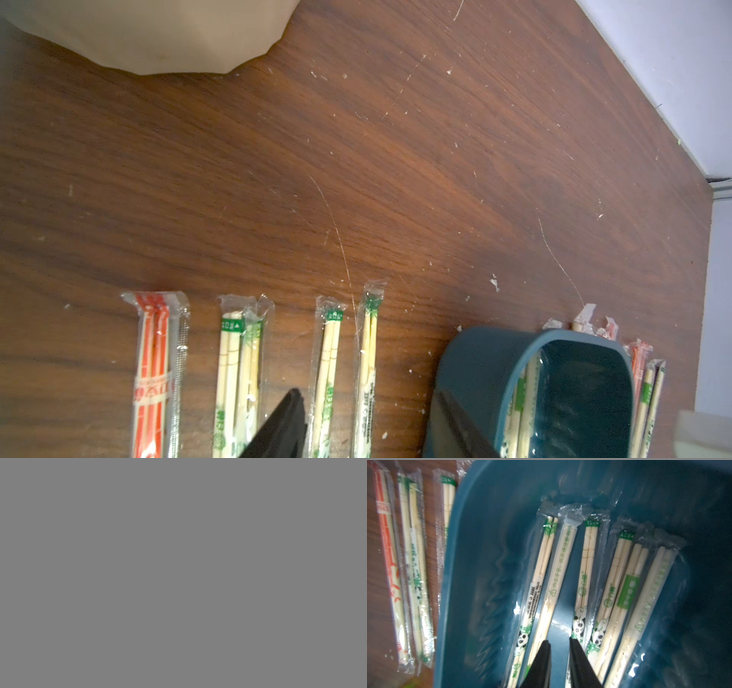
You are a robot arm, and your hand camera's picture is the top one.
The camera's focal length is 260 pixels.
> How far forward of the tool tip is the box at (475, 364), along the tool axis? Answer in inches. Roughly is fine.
~2 in
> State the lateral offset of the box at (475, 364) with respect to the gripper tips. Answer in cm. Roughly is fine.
right: 7 cm
